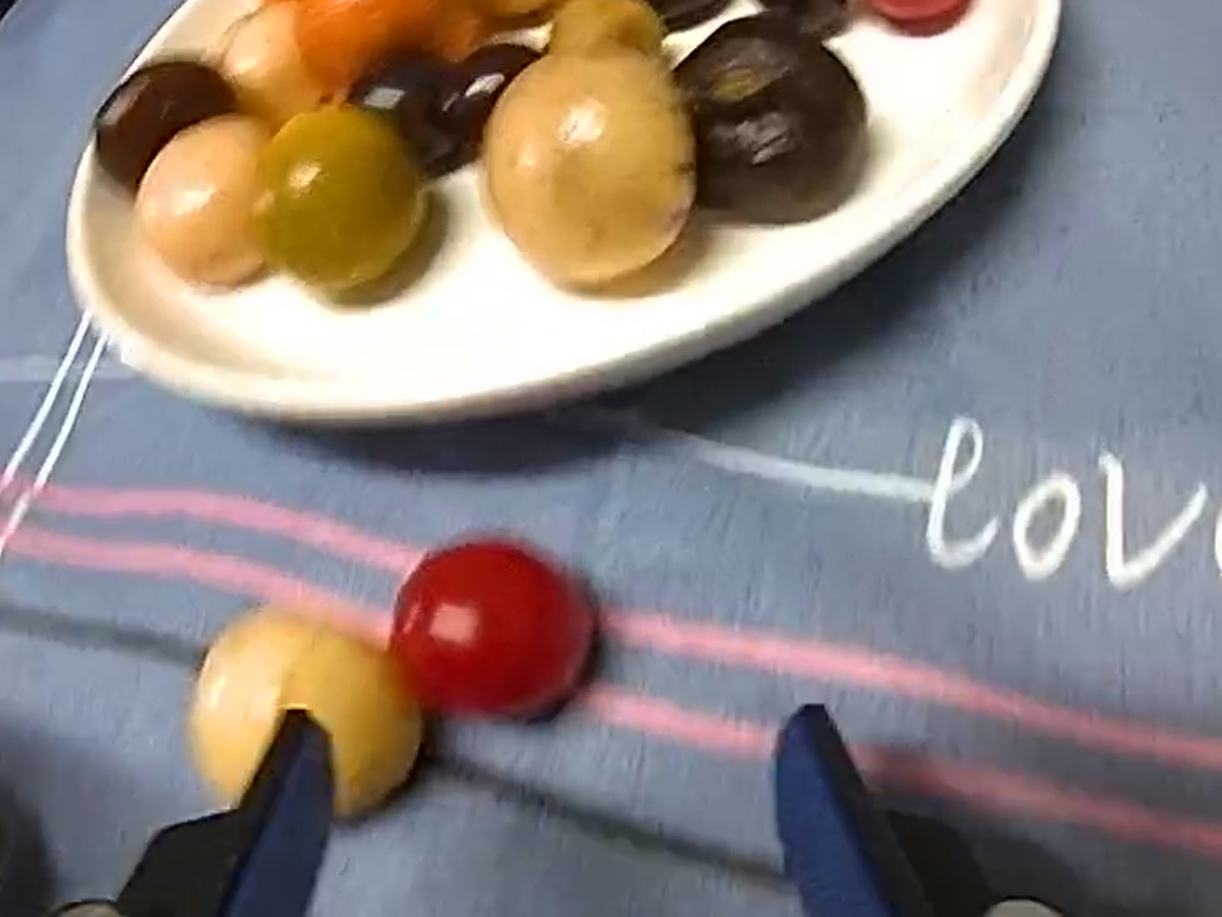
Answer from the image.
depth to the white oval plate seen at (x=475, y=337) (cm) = 20.8
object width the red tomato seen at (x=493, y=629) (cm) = 3.2
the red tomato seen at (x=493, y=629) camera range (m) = 0.153
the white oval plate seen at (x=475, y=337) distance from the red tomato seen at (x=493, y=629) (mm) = 76
